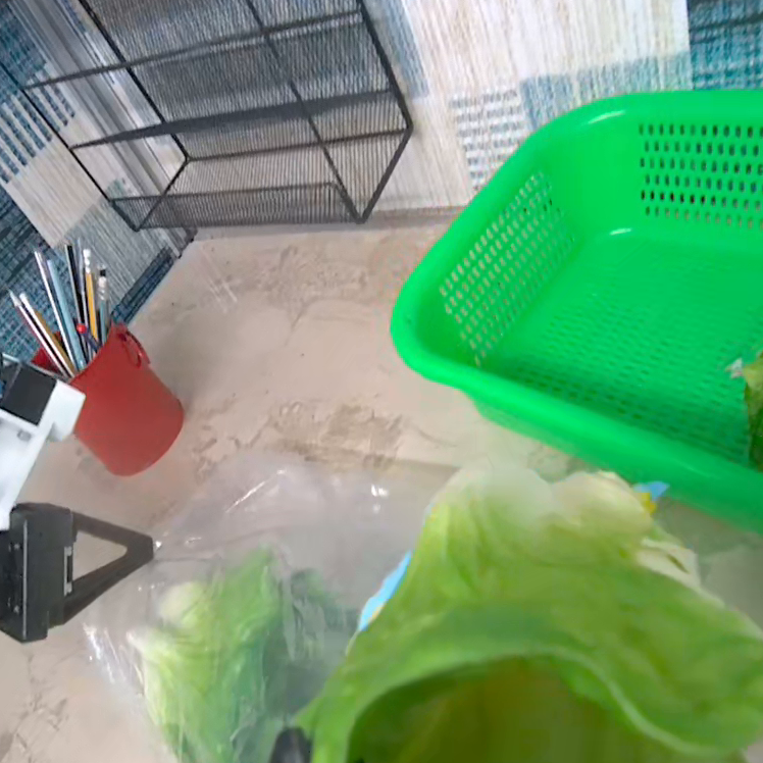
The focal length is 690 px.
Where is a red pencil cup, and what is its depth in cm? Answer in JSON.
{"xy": [130, 417], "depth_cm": 62.0}
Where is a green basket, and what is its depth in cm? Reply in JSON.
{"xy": [673, 222], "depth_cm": 52.7}
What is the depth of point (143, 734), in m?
0.468
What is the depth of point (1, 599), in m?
0.383
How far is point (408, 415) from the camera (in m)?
0.545
